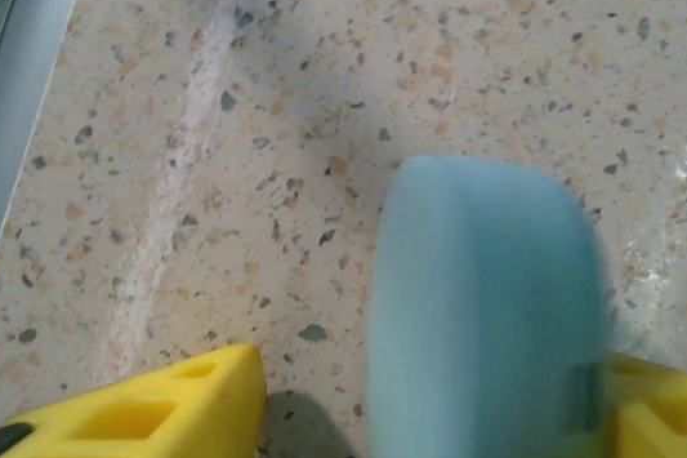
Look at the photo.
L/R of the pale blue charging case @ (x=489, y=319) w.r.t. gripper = right
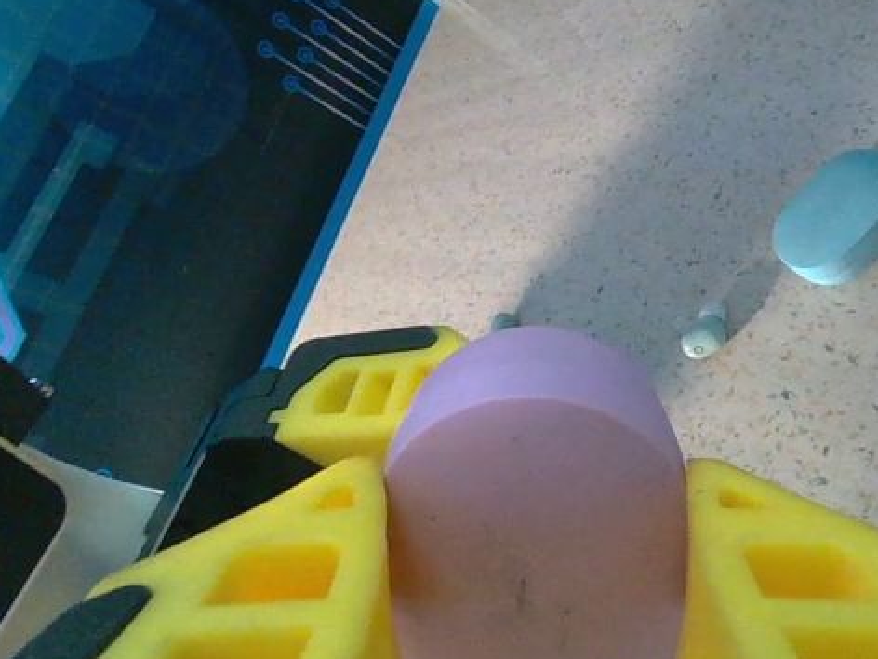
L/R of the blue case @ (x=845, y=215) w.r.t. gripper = right
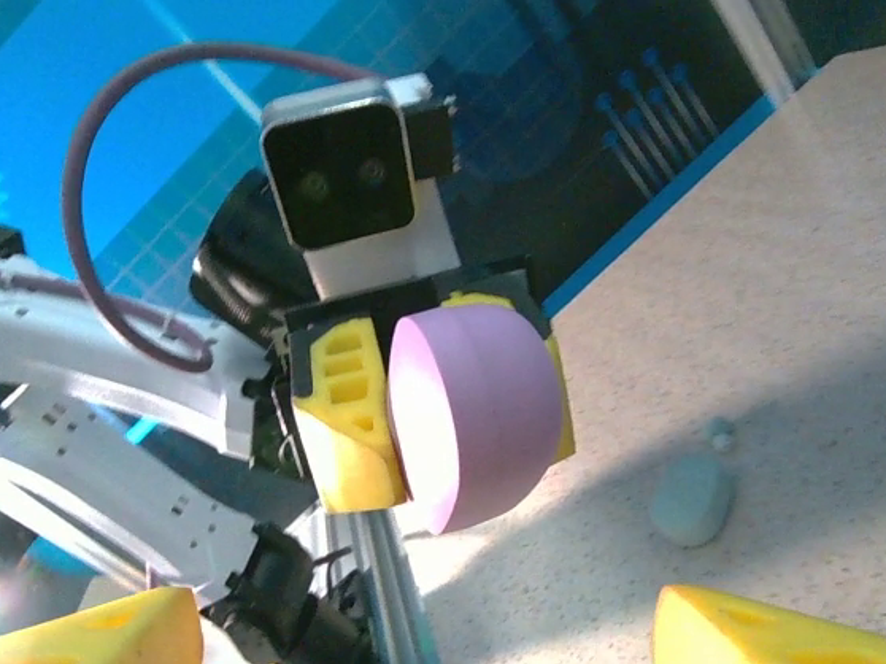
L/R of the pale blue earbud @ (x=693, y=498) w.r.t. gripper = right
